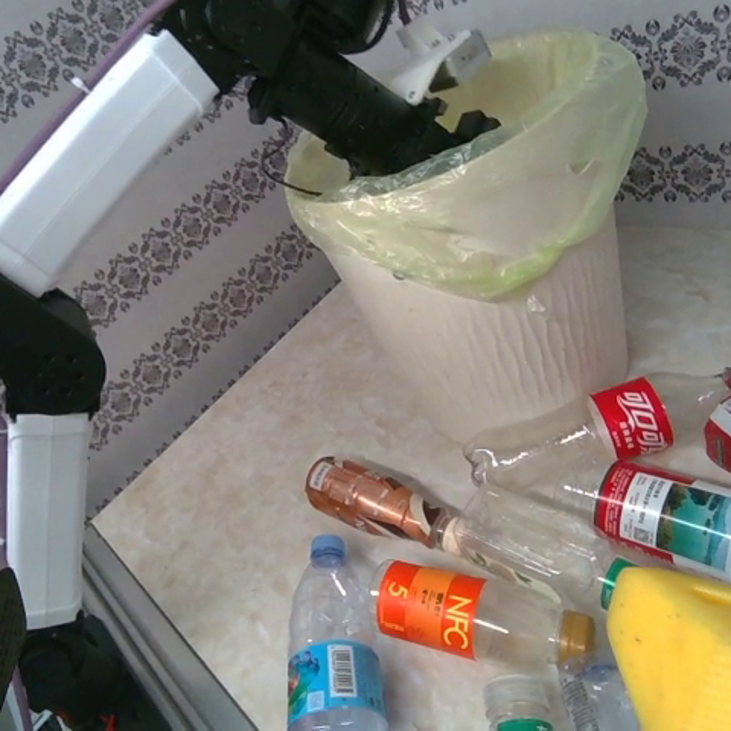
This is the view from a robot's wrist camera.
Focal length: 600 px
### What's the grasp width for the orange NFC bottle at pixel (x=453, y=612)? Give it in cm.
5.5 centimetres

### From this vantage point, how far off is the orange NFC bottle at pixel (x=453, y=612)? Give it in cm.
42.6 centimetres

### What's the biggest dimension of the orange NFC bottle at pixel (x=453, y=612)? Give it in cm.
15.5 centimetres

